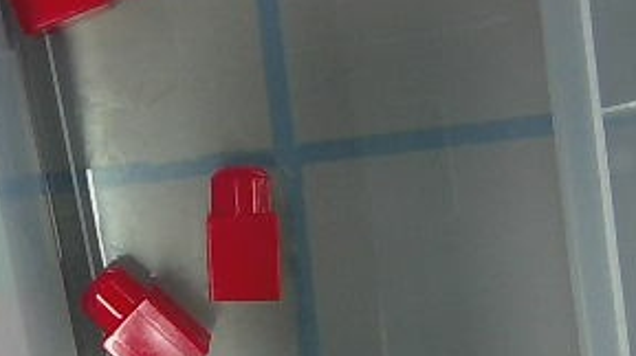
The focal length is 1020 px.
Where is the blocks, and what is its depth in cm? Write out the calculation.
Location: (240, 234)
Edge pixels: (244, 168), (244, 302)
Span in pixels = 302 − 168 = 134 px
Actual span ≈ 5.8 cm
Distance = focal length × actual span / span in pixels = 1020 × 5.8 / 134 = 44.1 cm
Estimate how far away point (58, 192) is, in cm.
46.5
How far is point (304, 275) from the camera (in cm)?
47.1
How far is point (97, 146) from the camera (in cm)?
46.2
